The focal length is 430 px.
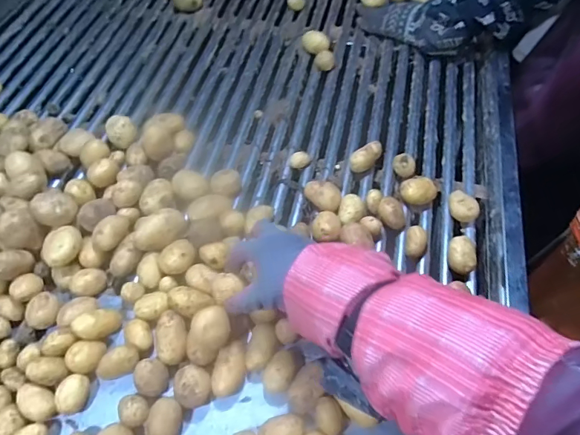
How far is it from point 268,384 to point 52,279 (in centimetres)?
30.5

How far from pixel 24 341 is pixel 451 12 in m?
0.789

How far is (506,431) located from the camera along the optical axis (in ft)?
0.828

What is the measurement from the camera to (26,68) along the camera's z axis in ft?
2.602

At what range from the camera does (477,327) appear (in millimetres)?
278

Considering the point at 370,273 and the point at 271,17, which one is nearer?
the point at 370,273

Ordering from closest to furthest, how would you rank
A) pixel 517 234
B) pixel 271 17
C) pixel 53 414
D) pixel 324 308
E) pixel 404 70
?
pixel 324 308 < pixel 53 414 < pixel 517 234 < pixel 404 70 < pixel 271 17

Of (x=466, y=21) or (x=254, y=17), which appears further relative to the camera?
(x=254, y=17)

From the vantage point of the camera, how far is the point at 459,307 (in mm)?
297

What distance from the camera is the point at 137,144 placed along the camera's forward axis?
0.673m

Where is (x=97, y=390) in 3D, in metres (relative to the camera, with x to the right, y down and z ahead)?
(-0.220, 0.198, 0.495)

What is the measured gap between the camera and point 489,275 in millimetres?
549

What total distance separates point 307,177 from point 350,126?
5.23 inches

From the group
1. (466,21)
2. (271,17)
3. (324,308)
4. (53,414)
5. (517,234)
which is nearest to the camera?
(324,308)

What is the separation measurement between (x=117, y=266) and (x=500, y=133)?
0.563 metres

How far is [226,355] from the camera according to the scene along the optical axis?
1.589ft

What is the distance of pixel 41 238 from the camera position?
0.554m

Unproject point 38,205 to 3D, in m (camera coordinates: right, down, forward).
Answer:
(-0.306, -0.015, 0.529)

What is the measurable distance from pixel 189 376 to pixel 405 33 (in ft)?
2.274

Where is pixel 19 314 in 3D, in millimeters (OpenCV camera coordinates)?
(-326, 117, 526)

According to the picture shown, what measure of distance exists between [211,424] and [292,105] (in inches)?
19.83

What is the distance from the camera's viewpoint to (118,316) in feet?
1.711

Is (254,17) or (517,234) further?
(254,17)
